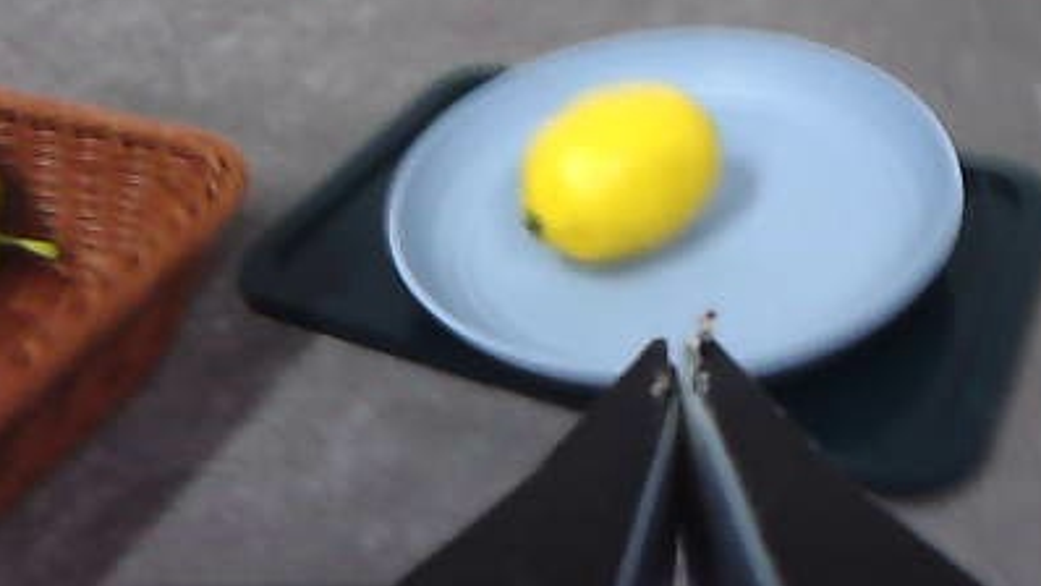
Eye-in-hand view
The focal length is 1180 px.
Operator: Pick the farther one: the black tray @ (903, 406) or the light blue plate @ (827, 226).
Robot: the light blue plate
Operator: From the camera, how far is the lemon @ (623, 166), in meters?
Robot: ~0.380 meters
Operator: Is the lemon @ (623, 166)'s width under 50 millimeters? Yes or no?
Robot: no
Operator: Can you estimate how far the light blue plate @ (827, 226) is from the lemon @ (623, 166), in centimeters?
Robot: ~8.1 centimeters
